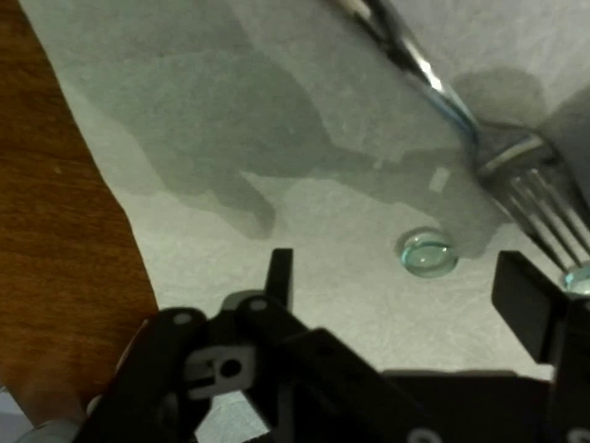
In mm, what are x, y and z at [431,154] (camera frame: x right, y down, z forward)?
(47, -23, 152)

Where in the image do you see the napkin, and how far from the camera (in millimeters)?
(343, 327), 216 millimeters

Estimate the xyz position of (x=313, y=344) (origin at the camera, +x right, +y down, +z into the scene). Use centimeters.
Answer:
(0.4, 2.6, 9.5)

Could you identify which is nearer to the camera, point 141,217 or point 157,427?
point 157,427

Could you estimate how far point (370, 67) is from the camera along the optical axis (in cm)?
13.6

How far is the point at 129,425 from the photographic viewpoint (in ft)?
0.263

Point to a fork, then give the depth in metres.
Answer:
[518,147], 0.144 metres

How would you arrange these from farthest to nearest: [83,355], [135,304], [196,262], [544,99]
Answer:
[83,355] > [135,304] > [196,262] > [544,99]

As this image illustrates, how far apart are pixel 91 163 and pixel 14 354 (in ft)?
0.560

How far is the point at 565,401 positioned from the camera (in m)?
0.075

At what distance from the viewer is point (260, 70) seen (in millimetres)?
142

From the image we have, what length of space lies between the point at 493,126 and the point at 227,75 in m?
0.086

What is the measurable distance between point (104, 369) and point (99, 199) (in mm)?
136

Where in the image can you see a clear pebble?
(428, 254)

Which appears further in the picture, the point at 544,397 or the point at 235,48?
the point at 235,48

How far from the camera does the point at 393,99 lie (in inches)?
5.59

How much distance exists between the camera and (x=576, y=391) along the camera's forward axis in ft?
0.258

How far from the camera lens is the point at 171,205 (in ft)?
0.594

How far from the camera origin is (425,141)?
15.0 centimetres

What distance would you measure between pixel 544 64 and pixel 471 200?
0.166 ft
